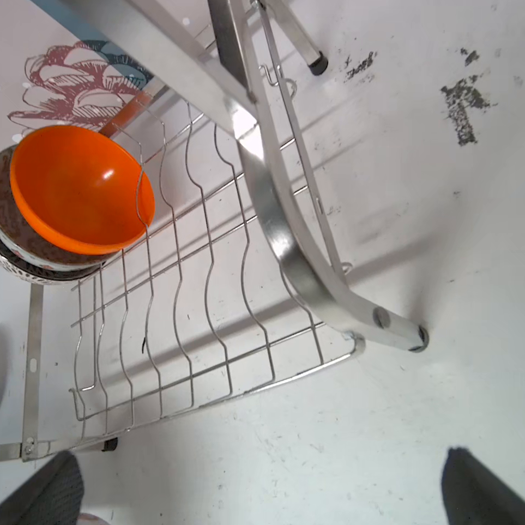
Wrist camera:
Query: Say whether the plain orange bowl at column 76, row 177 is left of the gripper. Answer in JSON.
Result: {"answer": true}
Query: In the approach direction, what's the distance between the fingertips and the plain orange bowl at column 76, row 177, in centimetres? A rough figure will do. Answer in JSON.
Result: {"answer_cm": 26}
